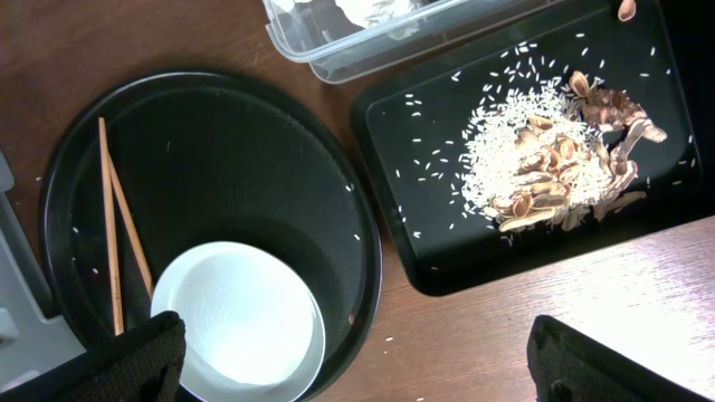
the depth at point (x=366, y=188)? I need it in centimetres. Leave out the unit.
33.9

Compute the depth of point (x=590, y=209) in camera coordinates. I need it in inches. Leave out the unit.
12.3

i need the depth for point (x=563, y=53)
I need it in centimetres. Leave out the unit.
29.8

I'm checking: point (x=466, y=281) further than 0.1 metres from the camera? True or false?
True

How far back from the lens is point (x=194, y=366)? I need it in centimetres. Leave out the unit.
37.8

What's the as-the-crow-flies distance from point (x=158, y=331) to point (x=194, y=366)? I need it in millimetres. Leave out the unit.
351

